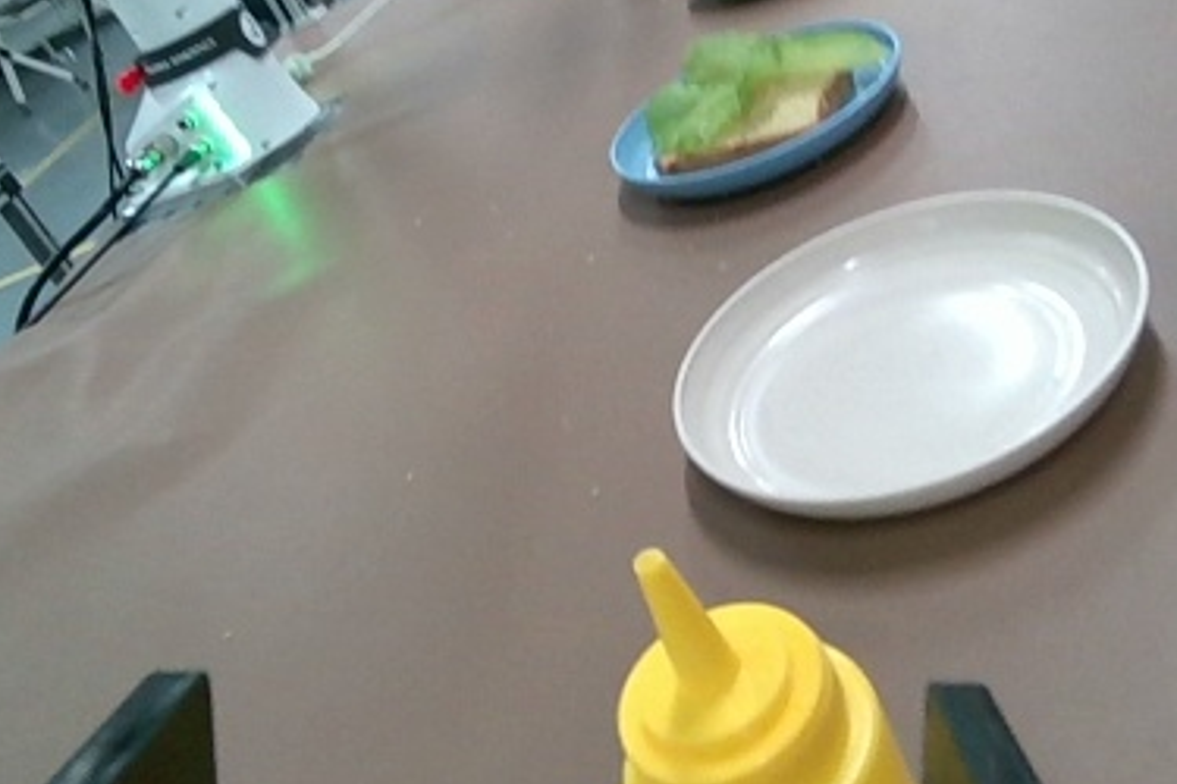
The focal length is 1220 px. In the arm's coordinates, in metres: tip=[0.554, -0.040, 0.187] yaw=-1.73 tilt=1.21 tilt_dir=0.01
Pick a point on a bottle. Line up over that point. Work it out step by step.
Bottle: at (767, 779)
Where the gripper would land: below the picture
Error right in the picture ≈ 0.012 m
Error up in the picture ≈ 0.014 m
Picture right, in the arm's axes = (cos(yaw), sin(yaw)) = (cos(-1.73), sin(-1.73)) = (-0.159, -0.987)
Picture up, in the arm's axes = (-sin(yaw), cos(yaw)) = (0.987, -0.159)
Move = error right * picture right + error up * picture up = 0.012 * (-0.159, -0.987) + 0.014 * (0.987, -0.159) = (0.012, -0.014) m
Goal = tip + move = (0.554, -0.040) + (0.012, -0.014) = (0.566, -0.054) m
Distance to move = sqrt(0.012^2 + (-0.014)^2) = 0.018 m
Lined up to begin with (within 0.02 m)? 0.018 < 0.02, so yes
